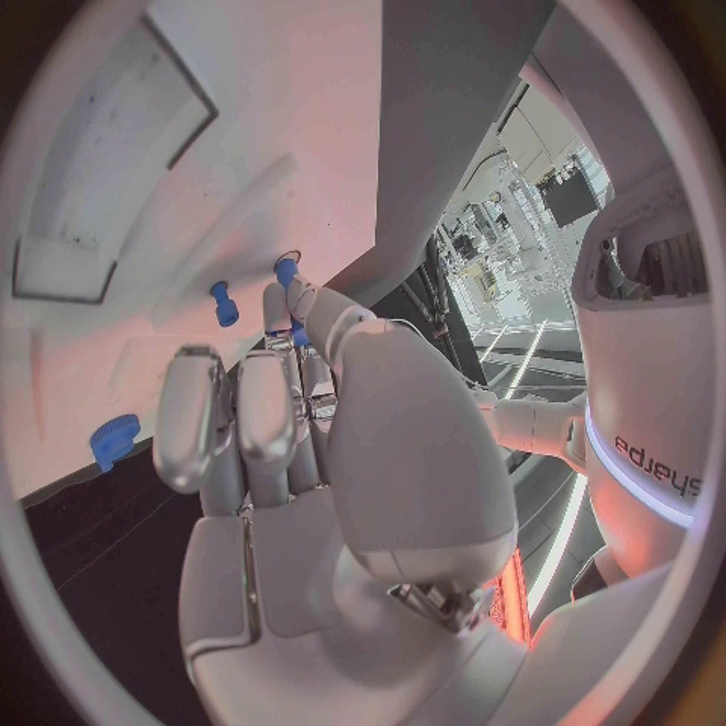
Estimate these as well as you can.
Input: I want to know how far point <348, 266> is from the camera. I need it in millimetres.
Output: 243 millimetres
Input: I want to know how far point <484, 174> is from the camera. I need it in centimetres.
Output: 135.7 centimetres
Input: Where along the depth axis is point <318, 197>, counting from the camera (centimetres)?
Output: 10.9 centimetres
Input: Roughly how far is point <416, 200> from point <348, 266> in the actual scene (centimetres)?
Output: 10.4 centimetres
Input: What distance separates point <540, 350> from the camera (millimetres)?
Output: 2969 millimetres
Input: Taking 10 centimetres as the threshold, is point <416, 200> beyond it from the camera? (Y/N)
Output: Y
